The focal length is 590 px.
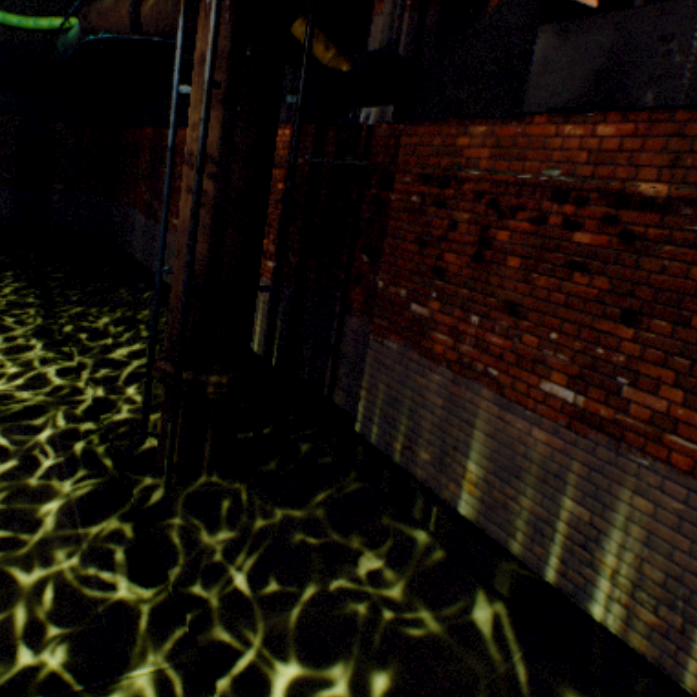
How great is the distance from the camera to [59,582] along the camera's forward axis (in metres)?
5.34

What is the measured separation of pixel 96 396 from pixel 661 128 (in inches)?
304

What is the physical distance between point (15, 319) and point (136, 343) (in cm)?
335

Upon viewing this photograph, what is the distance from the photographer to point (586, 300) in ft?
15.3

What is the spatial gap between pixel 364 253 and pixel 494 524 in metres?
3.26

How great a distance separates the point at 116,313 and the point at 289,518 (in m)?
7.88

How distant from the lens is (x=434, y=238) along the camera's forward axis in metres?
5.89

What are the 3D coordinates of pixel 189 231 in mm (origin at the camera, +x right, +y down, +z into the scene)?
(-1674, -1239, 5828)

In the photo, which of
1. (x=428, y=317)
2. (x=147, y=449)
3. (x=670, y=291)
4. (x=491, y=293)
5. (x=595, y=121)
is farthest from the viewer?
(x=147, y=449)

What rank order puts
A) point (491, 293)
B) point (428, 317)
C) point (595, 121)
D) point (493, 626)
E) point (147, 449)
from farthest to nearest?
point (147, 449)
point (428, 317)
point (491, 293)
point (493, 626)
point (595, 121)

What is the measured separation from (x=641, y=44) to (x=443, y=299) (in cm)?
259

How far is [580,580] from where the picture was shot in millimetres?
4893

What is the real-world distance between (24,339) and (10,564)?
665 centimetres

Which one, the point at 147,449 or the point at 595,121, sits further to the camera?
the point at 147,449

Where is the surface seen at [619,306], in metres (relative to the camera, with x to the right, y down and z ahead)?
(1.85, -0.34, 4.46)

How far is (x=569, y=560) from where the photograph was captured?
495 cm

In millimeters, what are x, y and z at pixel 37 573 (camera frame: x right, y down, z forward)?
(-2924, 2073, 5404)

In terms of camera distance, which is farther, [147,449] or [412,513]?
[147,449]

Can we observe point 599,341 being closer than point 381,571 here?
Yes

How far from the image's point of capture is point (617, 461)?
4.58 m

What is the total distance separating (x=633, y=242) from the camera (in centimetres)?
434

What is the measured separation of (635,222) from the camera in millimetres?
4310

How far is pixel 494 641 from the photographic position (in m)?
4.91
